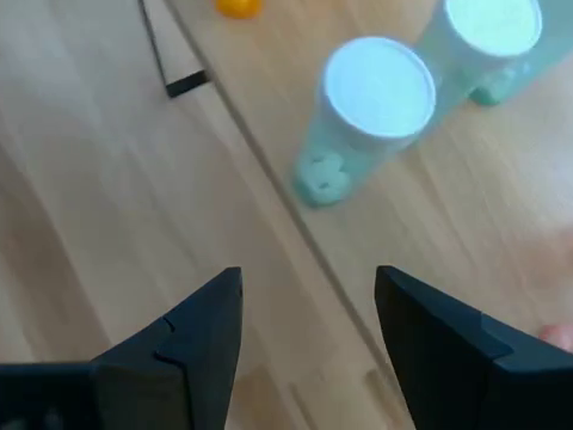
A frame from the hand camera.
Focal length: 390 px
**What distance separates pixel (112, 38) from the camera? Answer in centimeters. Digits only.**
30.8

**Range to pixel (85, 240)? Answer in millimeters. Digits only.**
268

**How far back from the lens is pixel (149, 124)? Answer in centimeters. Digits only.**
29.5

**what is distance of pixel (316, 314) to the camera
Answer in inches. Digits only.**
11.0

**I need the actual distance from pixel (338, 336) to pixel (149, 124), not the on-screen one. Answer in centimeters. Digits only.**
21.2

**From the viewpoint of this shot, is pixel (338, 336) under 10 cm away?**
No.

